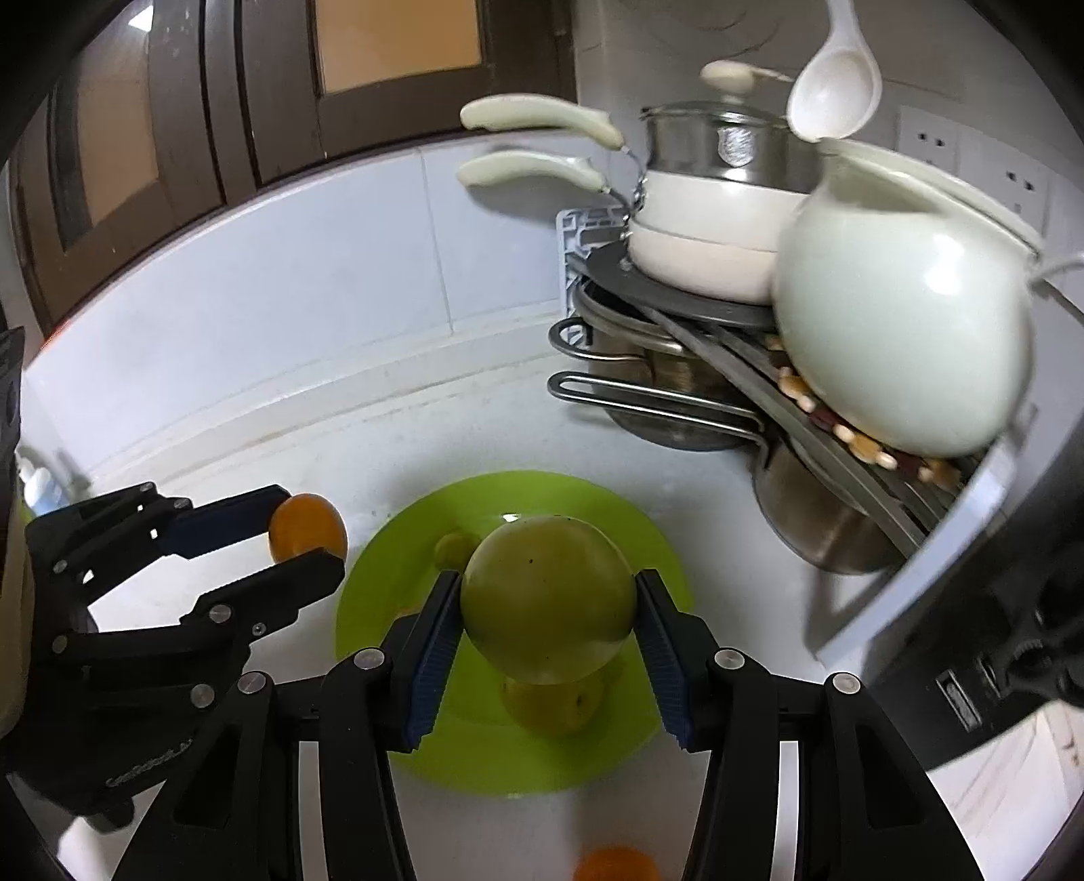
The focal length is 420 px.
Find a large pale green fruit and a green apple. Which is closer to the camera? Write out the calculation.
Large pale green fruit: pixel (547, 604), depth ≈ 9.2 cm
Green apple: pixel (555, 711), depth ≈ 16.8 cm
Depths: 9.2 < 16.8
Closer: large pale green fruit
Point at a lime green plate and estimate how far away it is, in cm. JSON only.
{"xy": [475, 751], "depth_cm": 17.9}
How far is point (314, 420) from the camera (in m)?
0.41
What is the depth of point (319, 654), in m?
0.23
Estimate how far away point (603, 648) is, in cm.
9.7
